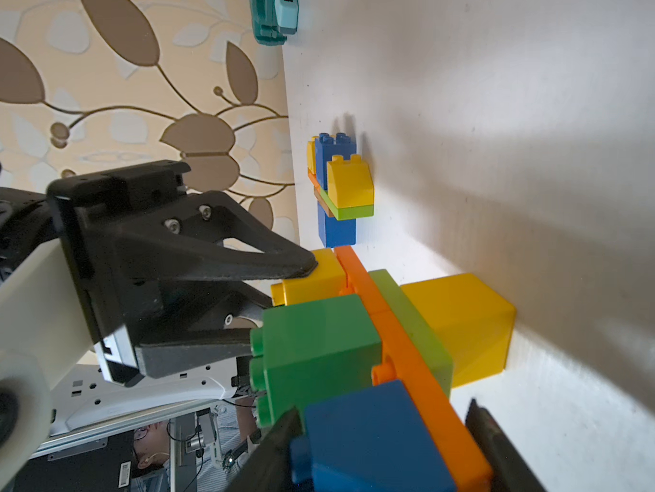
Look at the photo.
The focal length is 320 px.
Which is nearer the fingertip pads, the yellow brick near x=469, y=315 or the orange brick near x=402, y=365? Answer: For the yellow brick near x=469, y=315 versus the orange brick near x=402, y=365, the item nearer the tool tip is the orange brick.
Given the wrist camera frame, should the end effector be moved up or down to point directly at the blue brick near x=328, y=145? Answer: For pointing at the blue brick near x=328, y=145, the required shift in the wrist image is up.
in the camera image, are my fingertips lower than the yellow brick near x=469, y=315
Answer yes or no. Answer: Yes.
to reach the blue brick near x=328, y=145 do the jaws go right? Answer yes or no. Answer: no
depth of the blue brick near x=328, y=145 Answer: Judging by eye, the blue brick near x=328, y=145 is 10.1 in from the camera.
